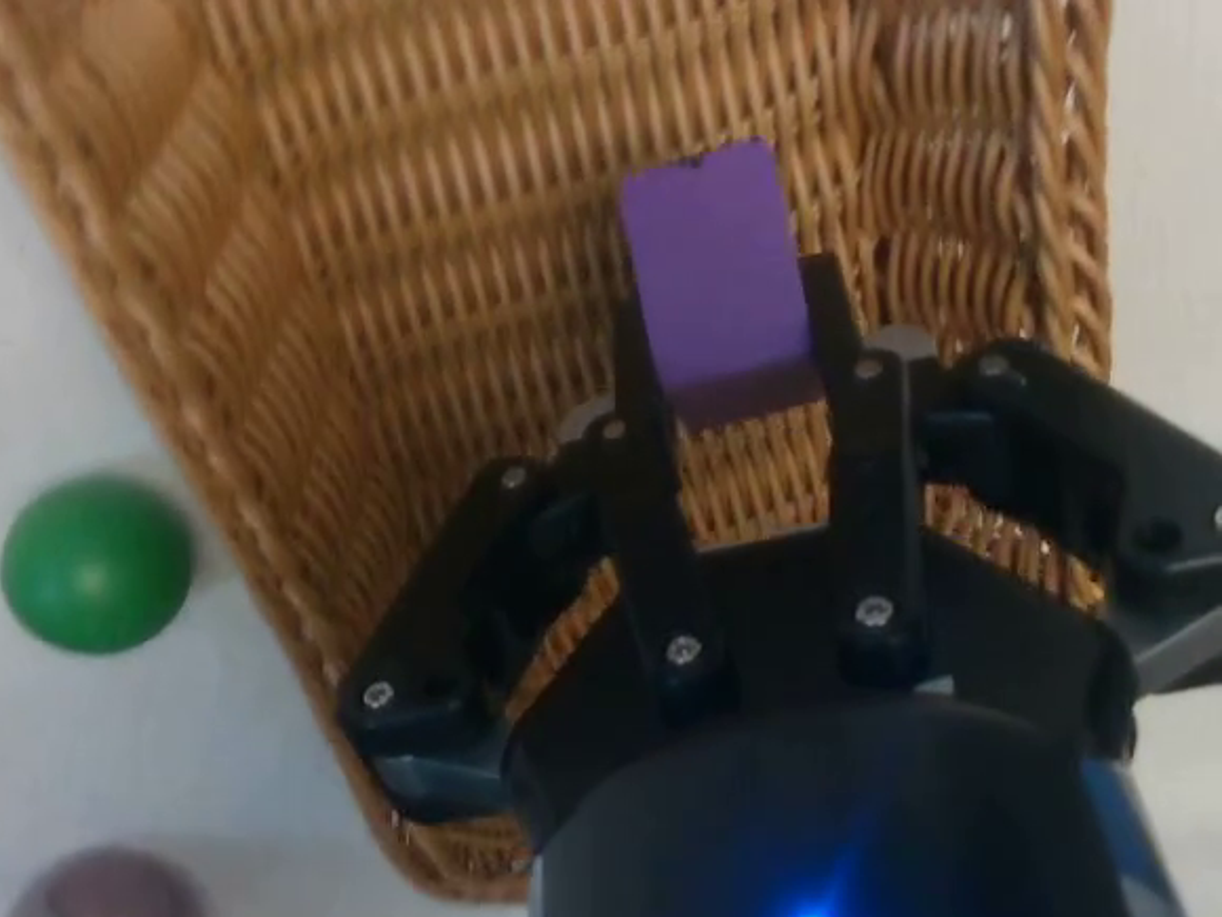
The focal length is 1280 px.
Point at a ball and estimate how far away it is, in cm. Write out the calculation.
Position in the image: (95, 566)
Edges: (81, 651), (116, 475)
Apparent size = √((116 − 81)² + (651 − 475)²) = 179 px
Actual size ≈ 4.5 cm
Depth = focal length × actual size / apparent size = 1280 × 4.5 / 179 = 32.2 cm
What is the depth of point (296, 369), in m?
0.283
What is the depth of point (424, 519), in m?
0.331
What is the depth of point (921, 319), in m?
0.302
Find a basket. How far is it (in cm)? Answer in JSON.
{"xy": [403, 272], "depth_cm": 29.6}
